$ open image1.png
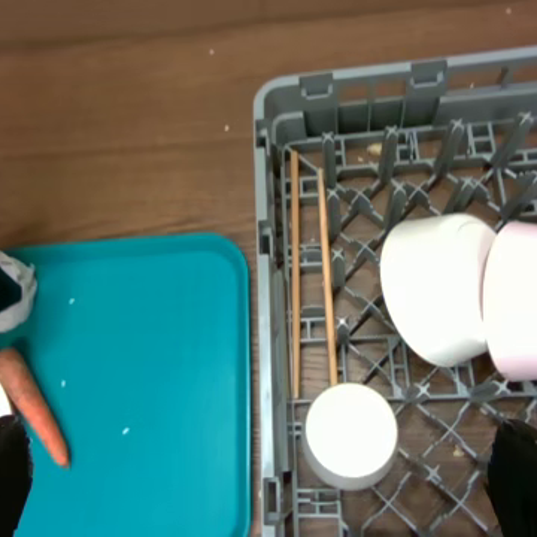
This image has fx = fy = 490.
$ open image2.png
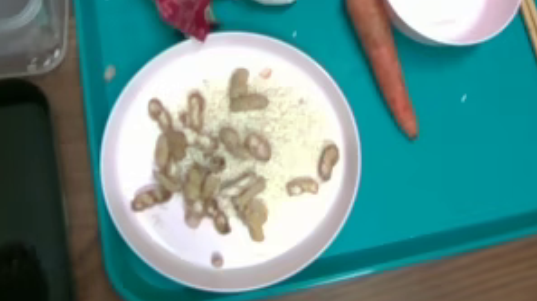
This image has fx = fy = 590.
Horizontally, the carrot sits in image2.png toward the right.
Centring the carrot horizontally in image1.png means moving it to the right.
